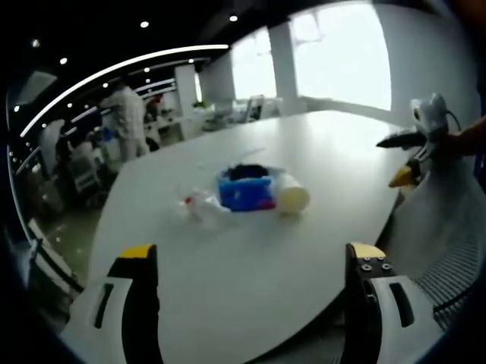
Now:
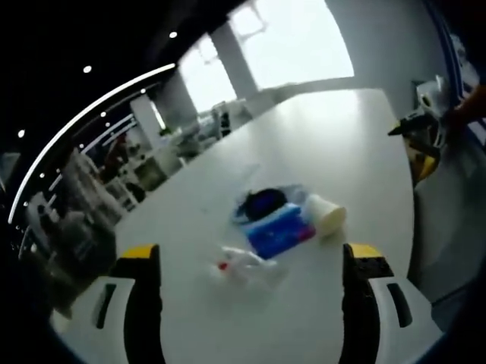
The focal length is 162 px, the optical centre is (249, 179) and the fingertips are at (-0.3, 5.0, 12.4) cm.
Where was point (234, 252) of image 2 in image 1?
[200, 192]
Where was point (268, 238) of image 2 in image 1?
[234, 195]
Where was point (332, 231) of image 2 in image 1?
[292, 211]
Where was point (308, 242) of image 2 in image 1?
[268, 211]
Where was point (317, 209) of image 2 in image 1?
[283, 185]
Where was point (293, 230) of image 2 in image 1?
[257, 197]
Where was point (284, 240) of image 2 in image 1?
[247, 201]
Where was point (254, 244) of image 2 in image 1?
[221, 196]
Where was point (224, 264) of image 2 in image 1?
[189, 199]
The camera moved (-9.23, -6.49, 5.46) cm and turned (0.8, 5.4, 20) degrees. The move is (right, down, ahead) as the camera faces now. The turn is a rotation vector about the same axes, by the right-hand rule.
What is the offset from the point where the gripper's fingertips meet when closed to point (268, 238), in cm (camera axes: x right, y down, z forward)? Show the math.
Match in image 1: (234, 195)
Lens distortion: small
Corrected for the turn = (234, 195) rotated by (-0.8, -5.4, -20) degrees = (226, 204)
Shift in x = 226 − 268 = -42 px
Pixels from centre = 226 − 249 = -23 px
Depth = (focal length × move right − pixels from centre × move ahead) / shift = (162 × (-9.23) − (-23) × 5.46) / (-42) = (-1495.26 − (-125.58)) / (-42) = -1369.68 / (-42) = 32.6 cm
Right of the camera ≈ 4.0 cm
Down from the camera ≈ 12.6 cm
From the fingertips = (right, down, depth) − fingertips = (4.0, 12.6, 32.6) − (-0.3, 5.0, 12.4) = (4.3, 7.6, 20.2) cm
Between the fingers? no
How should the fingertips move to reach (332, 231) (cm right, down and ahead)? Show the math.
Match in image 1: (292, 211)
Lens distortion: too large to triangulate
Depth ≈ 28.8 cm
Right of the camera ≈ 17.2 cm
Down from the camera ≈ 10.8 cm
From the fingertips = (right, down, depth) − fingertips = (17.2, 10.8, 28.8) − (-0.3, 5.0, 12.4) = (17.5, 5.8, 16.4) cm
Between the fingers? no
